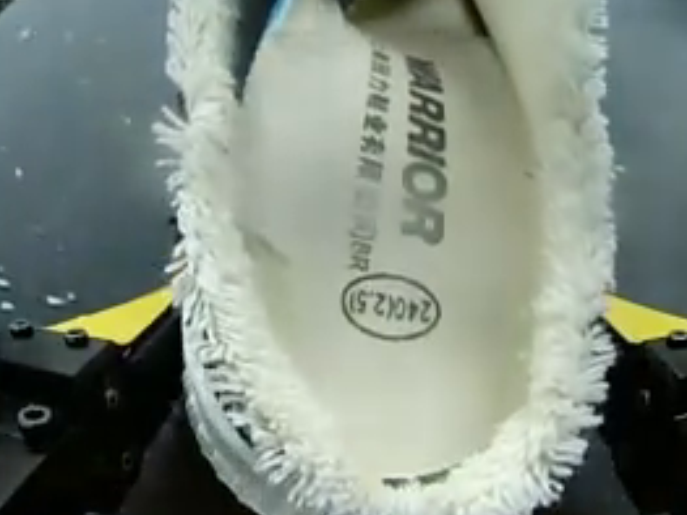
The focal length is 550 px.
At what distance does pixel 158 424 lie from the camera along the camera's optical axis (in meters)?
0.103

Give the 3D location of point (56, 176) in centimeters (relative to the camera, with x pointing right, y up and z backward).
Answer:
(-9.4, 2.1, -16.3)

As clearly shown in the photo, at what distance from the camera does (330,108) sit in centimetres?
11.9

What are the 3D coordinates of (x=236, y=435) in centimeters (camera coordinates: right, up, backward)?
(-1.7, -2.8, -8.3)

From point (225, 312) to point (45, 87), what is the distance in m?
0.163

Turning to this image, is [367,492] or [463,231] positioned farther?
[463,231]

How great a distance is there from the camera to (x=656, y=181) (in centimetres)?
17.3

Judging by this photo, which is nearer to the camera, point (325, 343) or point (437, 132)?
point (325, 343)

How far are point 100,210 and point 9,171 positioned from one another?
44mm

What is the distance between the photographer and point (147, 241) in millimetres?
150

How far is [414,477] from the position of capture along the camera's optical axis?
84 millimetres

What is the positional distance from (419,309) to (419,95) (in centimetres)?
5.1

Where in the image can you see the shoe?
[555,90]

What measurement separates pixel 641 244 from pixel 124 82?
194mm

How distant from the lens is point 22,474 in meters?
0.058

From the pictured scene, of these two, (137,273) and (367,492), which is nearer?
(367,492)

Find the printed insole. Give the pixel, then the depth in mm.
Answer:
[398, 194], 112 mm

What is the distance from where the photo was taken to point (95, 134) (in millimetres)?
176

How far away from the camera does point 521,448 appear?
8.3 centimetres
